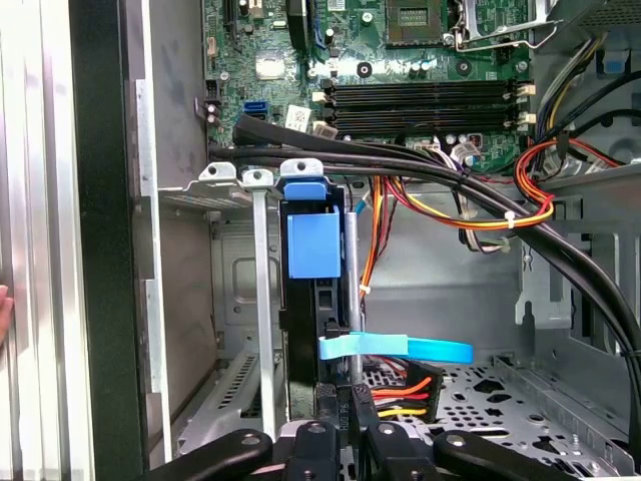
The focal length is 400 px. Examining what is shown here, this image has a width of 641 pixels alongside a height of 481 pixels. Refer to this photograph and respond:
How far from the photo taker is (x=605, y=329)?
0.29 metres

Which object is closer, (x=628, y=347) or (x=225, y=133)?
(x=628, y=347)

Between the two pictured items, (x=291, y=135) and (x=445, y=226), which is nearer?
(x=291, y=135)

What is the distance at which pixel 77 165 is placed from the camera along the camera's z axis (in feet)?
0.47

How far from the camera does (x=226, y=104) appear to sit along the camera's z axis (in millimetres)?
298

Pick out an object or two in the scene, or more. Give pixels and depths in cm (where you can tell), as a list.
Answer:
- flat blue cable (401, 349)
- disk (305, 246): 16.1 cm

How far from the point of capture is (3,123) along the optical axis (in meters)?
0.32

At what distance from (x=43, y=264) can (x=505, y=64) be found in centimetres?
39.7

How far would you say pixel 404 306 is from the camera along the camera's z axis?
12.61 inches

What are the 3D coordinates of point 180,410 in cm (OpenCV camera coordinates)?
(-7.6, 9.0, 21.5)

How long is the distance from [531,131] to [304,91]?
0.569ft

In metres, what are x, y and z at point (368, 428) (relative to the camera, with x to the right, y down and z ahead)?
(0.014, 0.054, 0.116)

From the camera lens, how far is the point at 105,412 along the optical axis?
147mm

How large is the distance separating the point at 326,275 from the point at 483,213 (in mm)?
145

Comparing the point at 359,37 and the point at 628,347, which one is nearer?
the point at 628,347

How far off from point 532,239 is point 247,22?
0.25 meters

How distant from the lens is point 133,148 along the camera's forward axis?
148 mm

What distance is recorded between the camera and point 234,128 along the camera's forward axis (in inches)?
10.73
